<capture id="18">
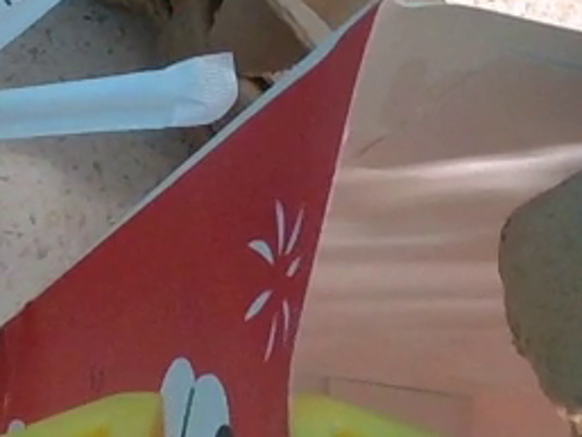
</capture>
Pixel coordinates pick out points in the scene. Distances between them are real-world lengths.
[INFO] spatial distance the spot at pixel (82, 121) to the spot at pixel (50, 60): 7.2 inches.
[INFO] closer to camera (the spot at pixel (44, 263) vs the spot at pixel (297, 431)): The spot at pixel (297, 431).
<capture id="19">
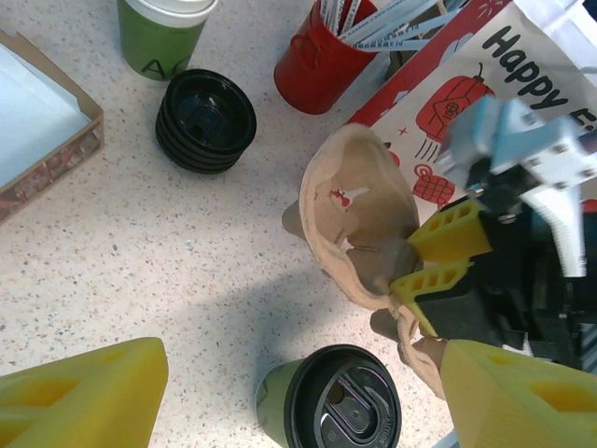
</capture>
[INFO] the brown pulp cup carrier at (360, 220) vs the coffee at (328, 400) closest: The coffee.
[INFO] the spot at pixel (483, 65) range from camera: 9.4 inches.
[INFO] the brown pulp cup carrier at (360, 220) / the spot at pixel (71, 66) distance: 12.6 inches.
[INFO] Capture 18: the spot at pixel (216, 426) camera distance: 4.7 inches.
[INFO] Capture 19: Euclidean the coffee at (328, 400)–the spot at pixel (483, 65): 9.5 inches.
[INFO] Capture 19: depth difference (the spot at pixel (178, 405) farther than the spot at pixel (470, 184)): 5.7 inches.
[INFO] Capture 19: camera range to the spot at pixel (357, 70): 16.2 inches.
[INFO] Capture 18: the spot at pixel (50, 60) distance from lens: 14.4 inches.
